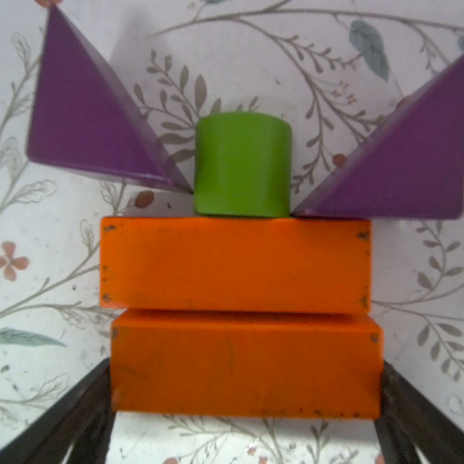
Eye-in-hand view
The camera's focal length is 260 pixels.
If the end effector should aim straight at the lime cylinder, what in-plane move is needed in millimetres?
left 1 millimetre, then up 68 millimetres
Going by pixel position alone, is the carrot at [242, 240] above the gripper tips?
yes
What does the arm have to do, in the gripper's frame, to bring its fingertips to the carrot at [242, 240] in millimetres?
left 1 millimetre, then up 47 millimetres, then forward 11 millimetres
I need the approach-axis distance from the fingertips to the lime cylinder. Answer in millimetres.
~19 millimetres
